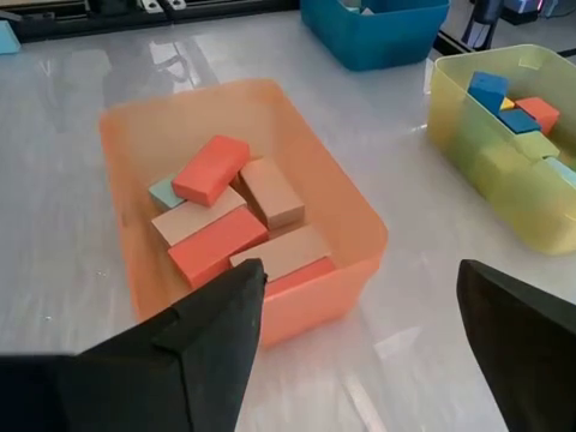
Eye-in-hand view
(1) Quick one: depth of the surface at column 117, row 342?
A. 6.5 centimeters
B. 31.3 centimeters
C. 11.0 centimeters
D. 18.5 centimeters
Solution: A. 6.5 centimeters
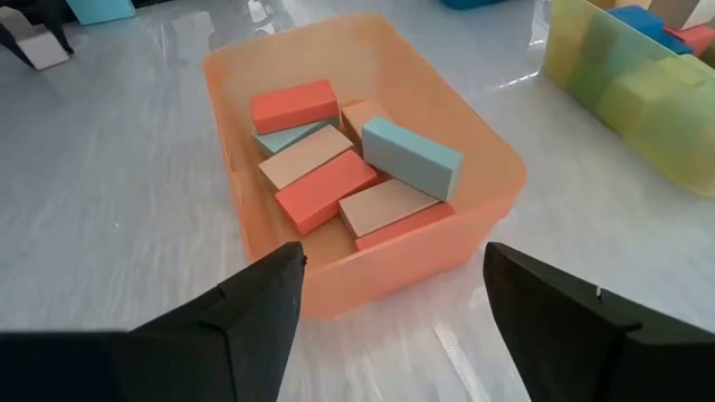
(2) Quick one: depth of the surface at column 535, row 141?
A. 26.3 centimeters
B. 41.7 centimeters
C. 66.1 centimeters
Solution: A. 26.3 centimeters
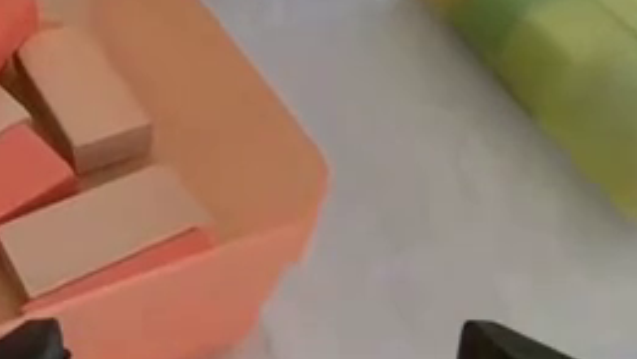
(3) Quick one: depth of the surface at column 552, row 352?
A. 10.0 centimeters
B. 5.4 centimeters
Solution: A. 10.0 centimeters
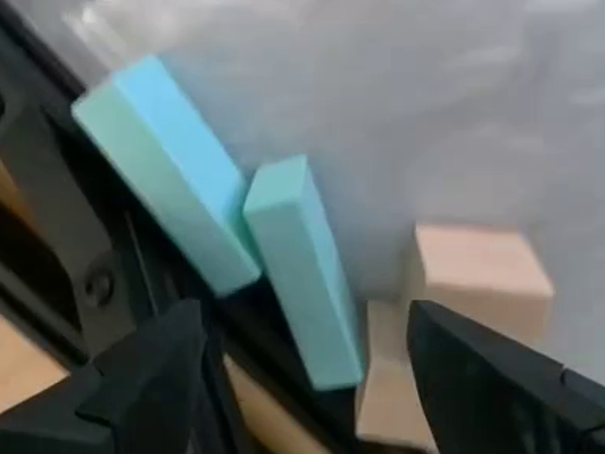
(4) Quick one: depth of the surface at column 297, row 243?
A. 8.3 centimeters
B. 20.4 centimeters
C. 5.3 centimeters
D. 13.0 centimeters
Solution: D. 13.0 centimeters
